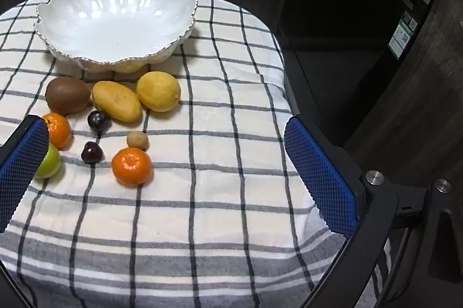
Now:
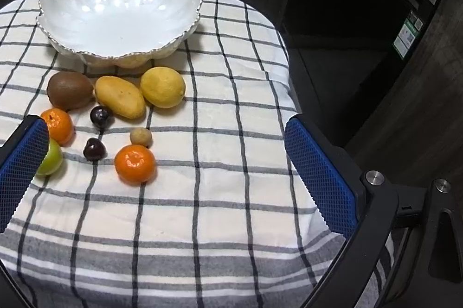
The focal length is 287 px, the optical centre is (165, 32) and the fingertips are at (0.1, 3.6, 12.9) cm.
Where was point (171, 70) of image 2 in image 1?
[167, 74]
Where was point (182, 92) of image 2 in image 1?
[177, 96]
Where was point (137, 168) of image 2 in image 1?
[133, 170]
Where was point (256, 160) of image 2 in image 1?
[252, 161]
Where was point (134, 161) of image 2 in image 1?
[130, 164]
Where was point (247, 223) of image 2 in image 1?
[243, 223]
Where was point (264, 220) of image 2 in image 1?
[260, 220]
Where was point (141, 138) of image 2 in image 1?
[137, 141]
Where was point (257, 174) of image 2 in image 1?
[252, 175]
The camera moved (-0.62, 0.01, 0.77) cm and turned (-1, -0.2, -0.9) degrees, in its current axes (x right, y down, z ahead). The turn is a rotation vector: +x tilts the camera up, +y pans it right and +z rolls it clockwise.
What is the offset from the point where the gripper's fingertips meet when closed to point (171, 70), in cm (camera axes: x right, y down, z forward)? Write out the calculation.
Match in image 1: (167, 74)
Lens distortion: small
Without the rotation = (167, 74) rotated by (1, 0.2, 0.9) degrees = (167, 69)
Parallax in x = 167 − 171 = -4 px, too small to triangulate
Estimated depth ≈ 38.1 cm
Right of the camera = (x − centre x) × depth ÷ focal length = (171 − 165) × 38.1 ÷ 287 = 0.8 cm
Down from the camera = (y − centre y) × depth ÷ focal length = (70 − 32) × 38.1 ÷ 287 = 5.0 cm
From the fingertips = (right, down, depth) − fingertips = (0.8, 5.0, 38.1) − (0.1, 3.6, 12.9) = (0.7, 1.4, 25.2) cm
Between the fingers? no
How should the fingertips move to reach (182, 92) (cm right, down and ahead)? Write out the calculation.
Match in image 1: (177, 96)
Lens distortion: small
Without the rotation = (177, 96) rotated by (1, 0.2, 0.9) degrees = (177, 91)
Parallax in x = 177 − 182 = -5 px, too small to triangulate
Estimated depth ≈ 37.1 cm
Right of the camera ≈ 2.1 cm
Down from the camera ≈ 7.9 cm
From the fingertips = (right, down, depth) − fingertips = (2.1, 7.9, 37.1) − (0.1, 3.6, 12.9) = (2.0, 4.3, 24.2) cm
Between the fingers? no
